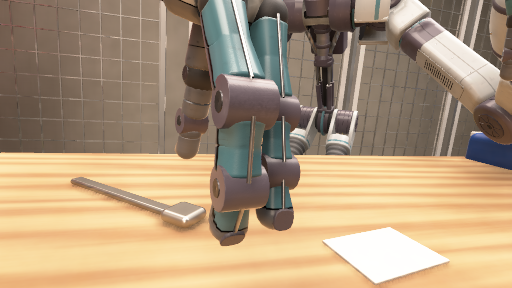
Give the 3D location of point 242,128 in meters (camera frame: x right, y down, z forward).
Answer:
(-0.005, -0.006, 0.110)

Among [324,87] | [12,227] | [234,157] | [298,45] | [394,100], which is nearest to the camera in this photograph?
[234,157]

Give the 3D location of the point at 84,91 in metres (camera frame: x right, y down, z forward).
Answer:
(-1.500, -0.459, 2.470)

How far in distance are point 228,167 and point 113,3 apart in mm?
2848

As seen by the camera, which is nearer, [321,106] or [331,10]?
[331,10]

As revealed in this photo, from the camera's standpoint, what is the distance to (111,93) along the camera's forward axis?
2532 mm

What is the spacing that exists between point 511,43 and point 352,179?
0.297 m

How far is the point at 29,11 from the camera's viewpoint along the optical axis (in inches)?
88.61

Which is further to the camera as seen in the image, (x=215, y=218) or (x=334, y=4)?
(x=334, y=4)

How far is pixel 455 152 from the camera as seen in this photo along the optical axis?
3856 mm

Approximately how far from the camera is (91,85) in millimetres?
2476

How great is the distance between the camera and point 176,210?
12.18 inches

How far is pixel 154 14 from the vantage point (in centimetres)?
250.2

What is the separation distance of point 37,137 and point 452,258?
300.6 centimetres

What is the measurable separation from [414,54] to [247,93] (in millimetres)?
895

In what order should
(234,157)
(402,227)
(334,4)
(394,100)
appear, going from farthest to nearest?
(394,100) → (334,4) → (402,227) → (234,157)

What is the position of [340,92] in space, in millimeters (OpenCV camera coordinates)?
(717, -437, 2397)

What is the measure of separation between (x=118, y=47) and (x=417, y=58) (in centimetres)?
242.7

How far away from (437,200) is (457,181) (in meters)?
0.171

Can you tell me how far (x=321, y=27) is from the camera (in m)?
1.020

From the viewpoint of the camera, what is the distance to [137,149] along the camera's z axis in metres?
2.691

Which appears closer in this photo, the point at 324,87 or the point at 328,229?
the point at 328,229

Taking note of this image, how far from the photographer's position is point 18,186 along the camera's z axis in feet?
1.233
